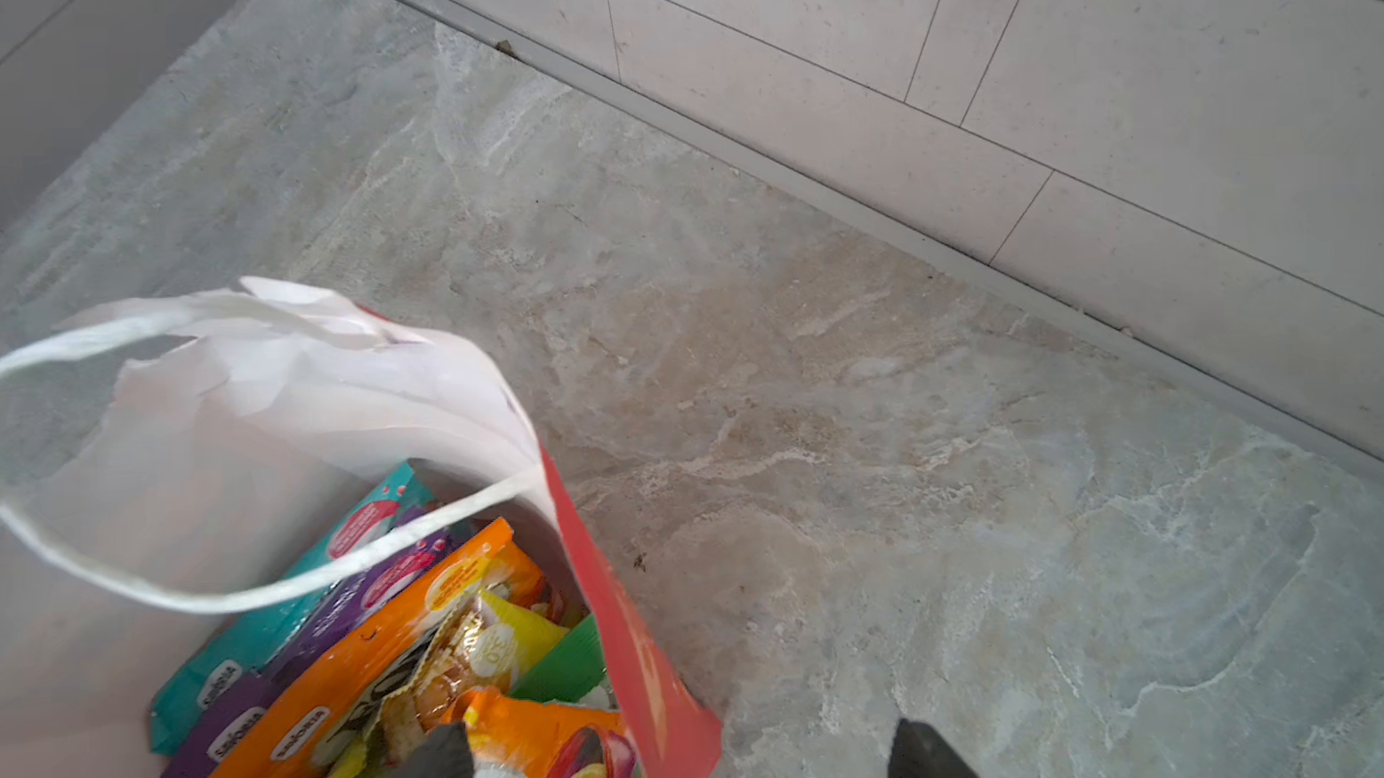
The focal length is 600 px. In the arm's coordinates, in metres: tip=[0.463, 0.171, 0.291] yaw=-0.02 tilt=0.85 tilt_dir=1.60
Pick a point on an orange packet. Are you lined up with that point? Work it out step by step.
Orange packet: at (324, 711)
Spot straight below the gripper: (697, 698)
Error right in the picture ≈ -0.146 m
Error up in the picture ≈ 0.001 m
Picture right, in the arm's axes = (cos(yaw), sin(yaw)) = (cos(-0.02), sin(-0.02)) = (1.000, -0.020)
Picture up, in the arm's axes = (-sin(yaw), cos(yaw)) = (0.020, 1.000)
Move = error right × picture right + error up × picture up = -0.146 × (1.000, -0.020) + 0.001 × (0.020, 1.000) = (-0.146, 0.004) m
Goal = tip + move = (0.463, 0.171) + (-0.146, 0.004) = (0.317, 0.175) m
Distance to move = √((-0.146)² + 0.004²) = 0.146 m
Lined up (within 0.02 m)? 0.146 ≥ 0.02, so no
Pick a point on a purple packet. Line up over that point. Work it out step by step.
Purple packet: at (235, 711)
Spot straight below the gripper: (697, 698)
Error right in the picture ≈ -0.177 m
Error up in the picture ≈ 0.001 m
Picture right, in the arm's axes = (cos(yaw), sin(yaw)) = (cos(-0.02), sin(-0.02)) = (1.000, -0.020)
Picture up, in the arm's axes = (-sin(yaw), cos(yaw)) = (0.020, 1.000)
Move = error right × picture right + error up × picture up = -0.177 × (1.000, -0.020) + 0.001 × (0.020, 1.000) = (-0.177, 0.005) m
Goal = tip + move = (0.463, 0.171) + (-0.177, 0.005) = (0.286, 0.176) m
Distance to move = √((-0.177)² + 0.005²) = 0.177 m
Already lined up (within 0.02 m)? 0.177 ≥ 0.02, so no
